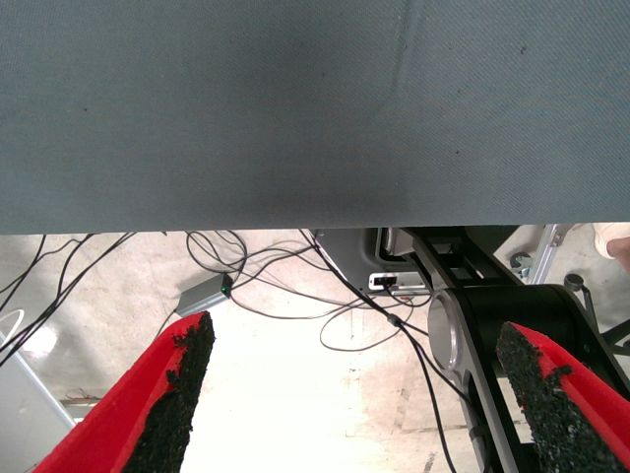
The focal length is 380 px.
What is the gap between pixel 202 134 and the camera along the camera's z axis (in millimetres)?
163

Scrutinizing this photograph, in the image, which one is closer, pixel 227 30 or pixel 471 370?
pixel 227 30

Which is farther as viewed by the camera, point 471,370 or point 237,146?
point 471,370

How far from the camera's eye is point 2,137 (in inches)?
6.24

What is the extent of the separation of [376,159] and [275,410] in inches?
82.10

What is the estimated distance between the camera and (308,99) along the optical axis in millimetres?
156

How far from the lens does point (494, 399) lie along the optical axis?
407 mm

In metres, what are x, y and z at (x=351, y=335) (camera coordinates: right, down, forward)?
(0.130, 0.409, 1.650)

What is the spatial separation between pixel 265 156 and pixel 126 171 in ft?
0.206

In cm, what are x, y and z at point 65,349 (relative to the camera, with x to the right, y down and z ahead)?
(-109.7, 46.6, 162.1)

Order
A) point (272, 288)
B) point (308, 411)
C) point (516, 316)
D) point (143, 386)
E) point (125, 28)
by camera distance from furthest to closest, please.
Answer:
1. point (308, 411)
2. point (272, 288)
3. point (516, 316)
4. point (125, 28)
5. point (143, 386)

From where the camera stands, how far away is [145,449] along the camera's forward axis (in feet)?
0.199

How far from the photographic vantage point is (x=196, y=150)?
0.167 meters

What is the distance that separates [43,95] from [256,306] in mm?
1409

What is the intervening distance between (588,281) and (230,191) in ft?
5.633

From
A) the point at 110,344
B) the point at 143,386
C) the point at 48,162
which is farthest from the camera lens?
the point at 110,344

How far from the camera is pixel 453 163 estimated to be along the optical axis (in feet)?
0.585

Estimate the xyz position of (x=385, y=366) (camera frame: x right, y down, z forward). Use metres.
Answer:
(0.300, 0.592, 1.802)

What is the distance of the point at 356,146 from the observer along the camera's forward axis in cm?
17.0

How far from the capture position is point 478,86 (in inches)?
6.19

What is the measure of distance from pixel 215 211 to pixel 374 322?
1488 mm

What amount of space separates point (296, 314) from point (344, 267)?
2.167ft

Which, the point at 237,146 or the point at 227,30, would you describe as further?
the point at 237,146
